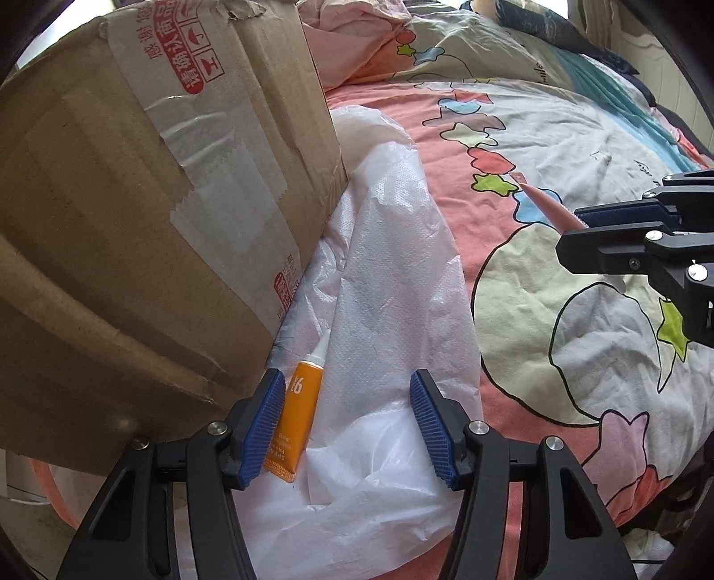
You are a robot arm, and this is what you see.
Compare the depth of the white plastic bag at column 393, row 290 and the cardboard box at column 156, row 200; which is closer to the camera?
The cardboard box.
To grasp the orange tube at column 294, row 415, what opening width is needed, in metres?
0.015 m.
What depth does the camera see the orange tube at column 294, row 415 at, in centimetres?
11.1 cm.
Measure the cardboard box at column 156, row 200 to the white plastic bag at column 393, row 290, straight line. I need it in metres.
0.099 m.
